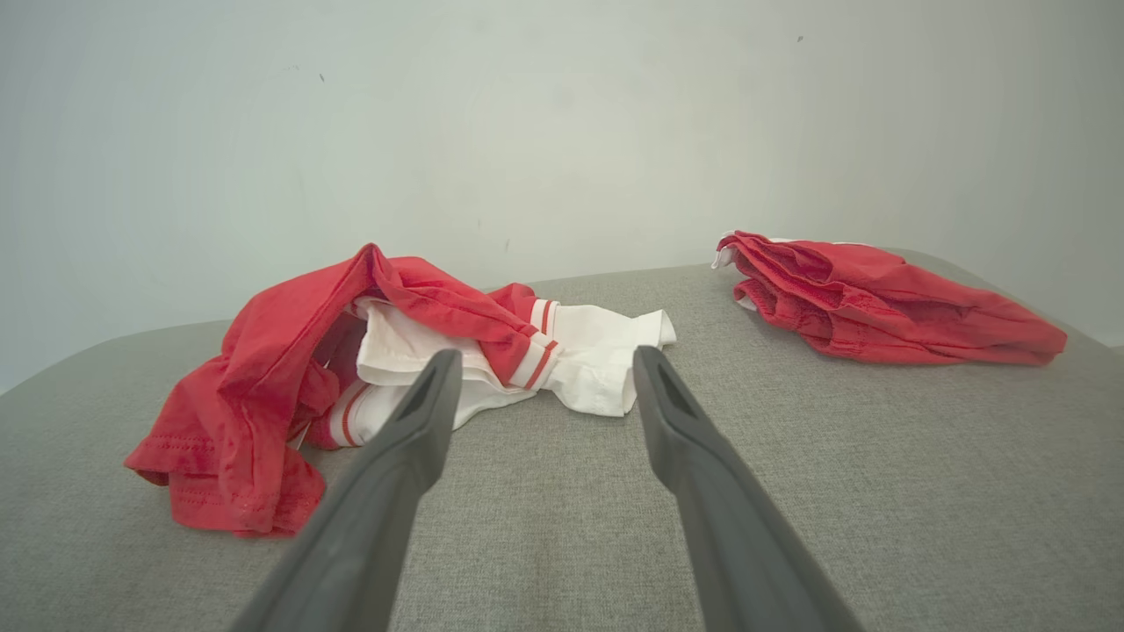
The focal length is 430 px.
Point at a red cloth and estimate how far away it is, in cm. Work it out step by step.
Location: (875, 312)
Edges: (879, 362), (898, 257)
Size in the image = √((898 - 879)² + (362 - 257)²) = 107 px
Real size ≈ 6.5 cm
Distance from the camera = focal length · real size / size in the image = 430 · 6.5 / 107 = 26.1 cm
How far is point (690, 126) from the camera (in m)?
0.53
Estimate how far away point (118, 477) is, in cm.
26.8
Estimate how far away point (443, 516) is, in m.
0.21
